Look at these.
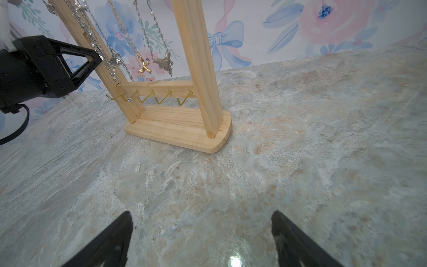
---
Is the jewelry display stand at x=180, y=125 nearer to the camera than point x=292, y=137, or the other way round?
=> Closer: point x=292, y=137
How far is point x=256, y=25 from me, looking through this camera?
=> That's 39.0 centimeters.
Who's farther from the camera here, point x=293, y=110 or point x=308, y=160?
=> Point x=293, y=110 is deeper.
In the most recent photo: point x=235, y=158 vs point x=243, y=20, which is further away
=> Point x=243, y=20, I'd say.
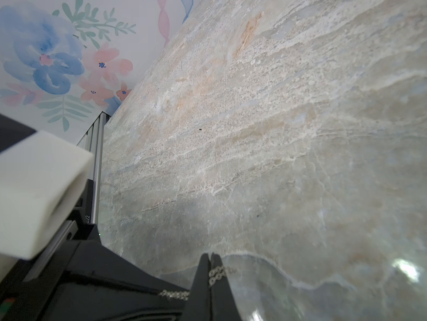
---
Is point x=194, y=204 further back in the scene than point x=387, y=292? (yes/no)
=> yes
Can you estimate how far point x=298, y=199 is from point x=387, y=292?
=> ~5.1 centimeters
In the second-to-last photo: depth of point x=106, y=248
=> About 6.9 centimeters.
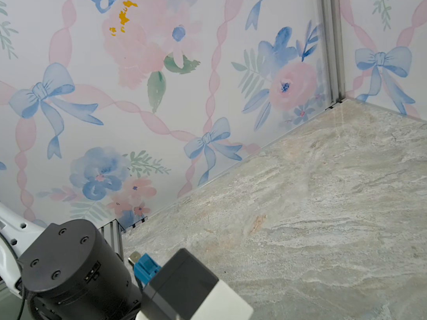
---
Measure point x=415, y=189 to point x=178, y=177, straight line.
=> About 52.4 centimeters, straight-line.
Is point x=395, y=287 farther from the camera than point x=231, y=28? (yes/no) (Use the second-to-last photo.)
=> no
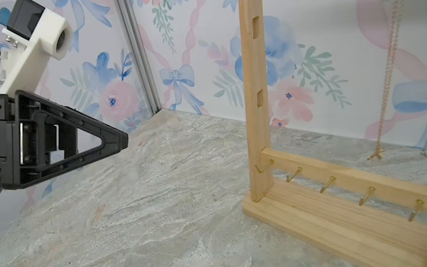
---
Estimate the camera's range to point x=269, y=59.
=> The camera is 64.7 centimeters from point x=269, y=59.
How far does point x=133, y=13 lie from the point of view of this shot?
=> Estimated at 81.4 centimeters.
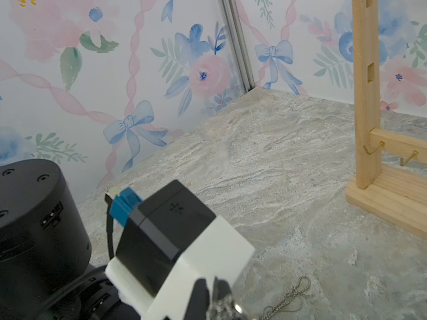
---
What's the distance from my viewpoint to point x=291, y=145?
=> 60.4 centimeters.
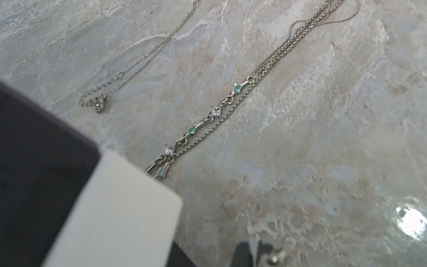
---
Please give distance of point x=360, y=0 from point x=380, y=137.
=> 8.4 centimeters or so.
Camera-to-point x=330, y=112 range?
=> Its depth is about 18.3 centimeters.
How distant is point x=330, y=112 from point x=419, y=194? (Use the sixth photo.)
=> approx 5.7 centimeters
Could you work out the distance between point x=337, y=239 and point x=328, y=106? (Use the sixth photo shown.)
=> It's about 6.3 centimeters.
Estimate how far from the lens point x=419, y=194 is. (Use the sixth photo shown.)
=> Looks like 15.3 centimeters.
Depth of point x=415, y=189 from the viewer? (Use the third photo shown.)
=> That's 49.3 centimeters.
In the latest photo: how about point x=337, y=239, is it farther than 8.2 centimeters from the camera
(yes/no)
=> yes
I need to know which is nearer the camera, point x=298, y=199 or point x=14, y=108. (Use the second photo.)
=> Pretty sure it's point x=298, y=199.
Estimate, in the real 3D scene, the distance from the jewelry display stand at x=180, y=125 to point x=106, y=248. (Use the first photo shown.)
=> Estimated: 24.0 centimeters.
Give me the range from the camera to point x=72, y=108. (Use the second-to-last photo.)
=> It's about 68.7 centimeters away.
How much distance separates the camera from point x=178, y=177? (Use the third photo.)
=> The depth is 75.8 centimeters.
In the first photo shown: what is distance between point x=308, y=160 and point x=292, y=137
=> It comes to 4.4 centimeters.
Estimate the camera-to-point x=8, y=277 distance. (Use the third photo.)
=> 22.0 centimeters from the camera.
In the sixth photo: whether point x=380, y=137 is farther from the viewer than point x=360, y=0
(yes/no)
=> no
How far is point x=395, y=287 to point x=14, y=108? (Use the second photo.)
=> It comes to 63.8 centimeters.
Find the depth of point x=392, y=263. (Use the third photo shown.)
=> Maybe 40.9 centimeters.
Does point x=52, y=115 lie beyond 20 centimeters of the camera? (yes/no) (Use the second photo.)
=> yes
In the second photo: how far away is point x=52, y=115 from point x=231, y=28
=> Best guess: 46.6 centimeters.
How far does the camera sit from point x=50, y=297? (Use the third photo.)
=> I'd estimate 15.5 centimeters.
